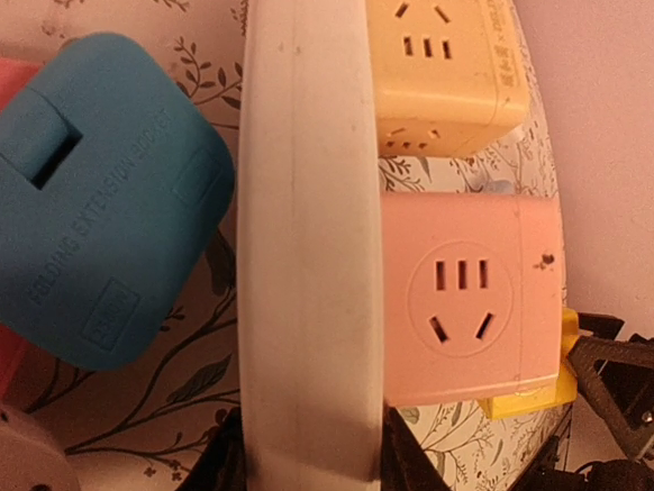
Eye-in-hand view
Input: In three-dimensional space, how far apart are pixel (436, 337) and pixel (581, 132) in cm? Roughly is fine.
Output: 57 cm
Input: Which of pixel (581, 132) or pixel (465, 393) is the shorter distance from the camera?
Output: pixel (465, 393)
Input: Seen from the camera, which is farther off, pixel (436, 337) or pixel (482, 433)?
Output: pixel (482, 433)
Input: I'd like the distance from the camera to pixel (472, 346). (Unit: cm) Roughly is fine.
Output: 9 cm
Input: I need to know if pixel (58, 444) is closer than 4 cm to the camera. True or false?
Output: false
Input: Please report the distance between the lens and pixel (432, 197). (Unit: cm) Roughly is fine.
Output: 10 cm
